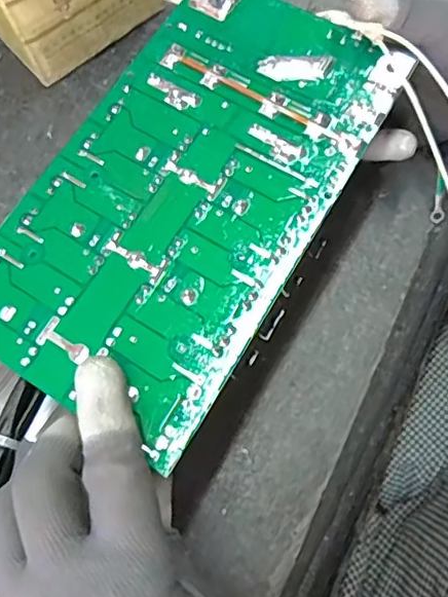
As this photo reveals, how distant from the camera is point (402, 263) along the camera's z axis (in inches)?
13.33

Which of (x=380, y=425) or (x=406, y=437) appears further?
(x=406, y=437)

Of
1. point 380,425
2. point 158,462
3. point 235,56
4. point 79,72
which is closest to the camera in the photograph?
point 158,462

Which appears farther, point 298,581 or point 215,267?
point 298,581

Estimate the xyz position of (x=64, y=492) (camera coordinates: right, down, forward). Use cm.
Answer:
(-5.8, 7.0, 22.0)

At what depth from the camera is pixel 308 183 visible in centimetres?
26.3

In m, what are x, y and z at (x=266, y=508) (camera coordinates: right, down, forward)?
(0.021, 0.104, 0.307)

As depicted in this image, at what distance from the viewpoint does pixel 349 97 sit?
10.80 inches

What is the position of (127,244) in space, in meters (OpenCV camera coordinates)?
(-0.043, -0.025, 0.258)

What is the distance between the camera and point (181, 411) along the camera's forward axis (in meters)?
0.237

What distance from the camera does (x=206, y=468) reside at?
315mm

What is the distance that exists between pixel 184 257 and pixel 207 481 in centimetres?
12.7

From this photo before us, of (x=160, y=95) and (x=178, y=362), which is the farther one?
(x=160, y=95)

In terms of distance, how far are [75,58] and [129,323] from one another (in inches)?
9.17

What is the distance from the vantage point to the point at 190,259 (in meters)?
0.255

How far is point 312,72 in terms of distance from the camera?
0.281 m

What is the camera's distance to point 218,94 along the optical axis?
28.0 centimetres

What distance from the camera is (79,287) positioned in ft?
0.835

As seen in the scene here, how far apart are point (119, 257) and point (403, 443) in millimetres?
312

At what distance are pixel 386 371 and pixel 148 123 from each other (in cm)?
18.3

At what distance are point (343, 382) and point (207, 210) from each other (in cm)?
12.7

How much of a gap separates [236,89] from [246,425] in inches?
6.89

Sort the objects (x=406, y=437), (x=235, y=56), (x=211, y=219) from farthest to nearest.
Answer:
(x=406, y=437) > (x=235, y=56) > (x=211, y=219)
